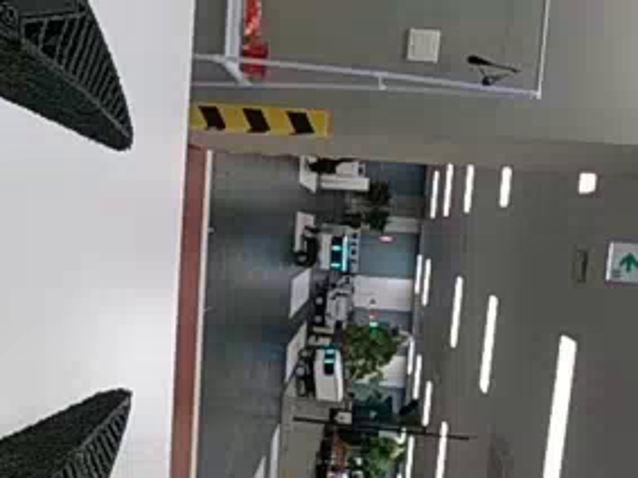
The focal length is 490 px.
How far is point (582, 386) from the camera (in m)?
3.65
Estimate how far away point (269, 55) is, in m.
2.02
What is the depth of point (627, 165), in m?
2.29
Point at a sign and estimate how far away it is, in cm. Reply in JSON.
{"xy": [627, 255], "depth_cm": 281.3}
